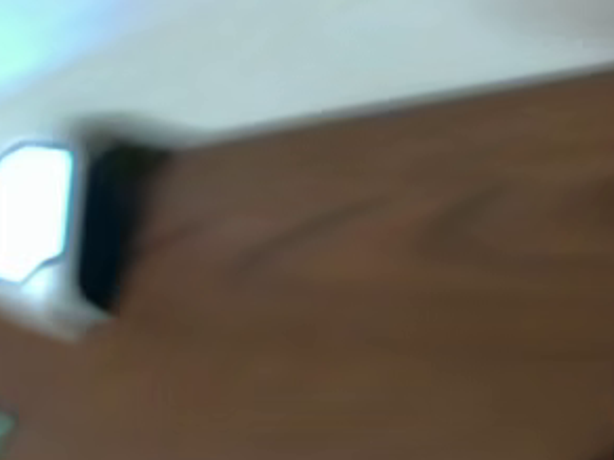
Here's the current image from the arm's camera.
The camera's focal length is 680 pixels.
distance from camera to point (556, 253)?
371 millimetres.
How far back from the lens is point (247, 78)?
426 millimetres.
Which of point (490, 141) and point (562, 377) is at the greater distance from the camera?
Point (490, 141).
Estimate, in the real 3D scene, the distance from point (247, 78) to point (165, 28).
64 millimetres.
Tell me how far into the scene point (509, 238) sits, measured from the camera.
384 millimetres.
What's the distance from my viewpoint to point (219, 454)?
415 millimetres.
